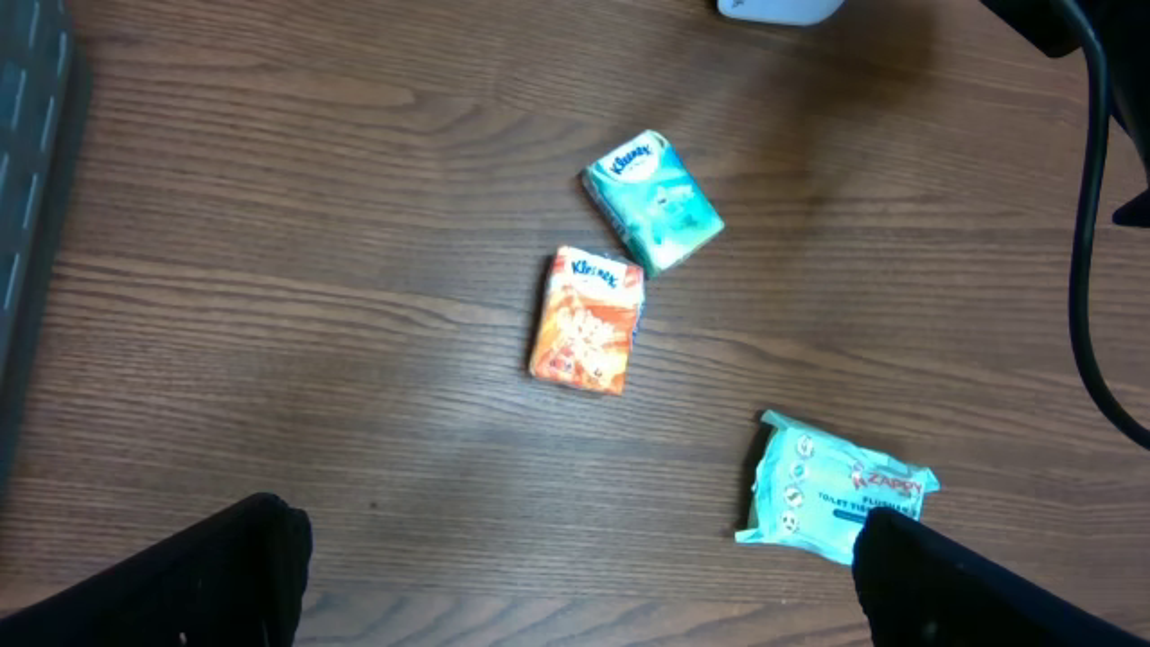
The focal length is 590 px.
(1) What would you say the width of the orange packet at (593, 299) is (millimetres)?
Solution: Around 52 mm
